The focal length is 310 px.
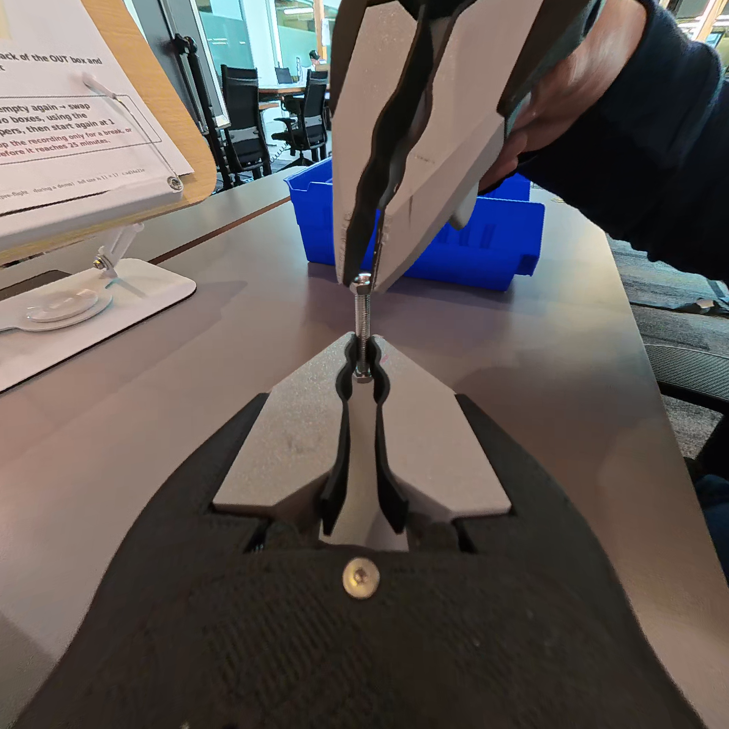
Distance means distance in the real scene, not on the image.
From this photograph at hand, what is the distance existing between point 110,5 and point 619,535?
1.838 ft

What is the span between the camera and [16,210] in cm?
20.6

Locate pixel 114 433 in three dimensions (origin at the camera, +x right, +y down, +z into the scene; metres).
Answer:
(-0.182, 0.050, 0.222)

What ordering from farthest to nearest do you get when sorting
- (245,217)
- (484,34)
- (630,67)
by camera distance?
1. (245,217)
2. (630,67)
3. (484,34)

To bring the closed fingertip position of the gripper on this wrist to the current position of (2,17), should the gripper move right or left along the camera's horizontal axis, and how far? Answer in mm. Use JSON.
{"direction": "left", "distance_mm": 254}

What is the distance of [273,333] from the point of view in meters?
0.31

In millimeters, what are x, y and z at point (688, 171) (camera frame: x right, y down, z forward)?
(197, -117, 186)

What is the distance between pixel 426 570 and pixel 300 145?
4.23 meters

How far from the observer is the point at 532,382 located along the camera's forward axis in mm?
260

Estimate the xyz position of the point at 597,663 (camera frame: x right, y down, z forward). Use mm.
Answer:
(31, 40, 41)

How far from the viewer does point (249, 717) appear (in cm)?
3.7

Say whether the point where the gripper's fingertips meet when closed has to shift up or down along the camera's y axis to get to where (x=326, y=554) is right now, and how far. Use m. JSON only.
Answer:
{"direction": "down", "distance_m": 0.048}

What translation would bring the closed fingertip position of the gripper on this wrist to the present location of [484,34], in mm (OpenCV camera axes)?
(37, -86, -58)

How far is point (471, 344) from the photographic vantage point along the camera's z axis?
29.7 cm

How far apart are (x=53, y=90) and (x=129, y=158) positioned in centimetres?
5.6

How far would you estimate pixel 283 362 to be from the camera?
278 millimetres

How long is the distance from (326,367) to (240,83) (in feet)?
10.63

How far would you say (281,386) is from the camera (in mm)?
98

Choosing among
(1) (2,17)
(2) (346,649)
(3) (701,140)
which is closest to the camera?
(2) (346,649)

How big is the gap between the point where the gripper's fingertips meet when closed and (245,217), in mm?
529

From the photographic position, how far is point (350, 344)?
0.399 feet

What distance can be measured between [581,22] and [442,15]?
0.06m

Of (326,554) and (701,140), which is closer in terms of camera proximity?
(326,554)

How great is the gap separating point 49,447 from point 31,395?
0.07 metres

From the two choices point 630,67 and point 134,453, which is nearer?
point 630,67

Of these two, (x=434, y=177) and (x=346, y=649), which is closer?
(x=346, y=649)

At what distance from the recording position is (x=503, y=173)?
0.18m
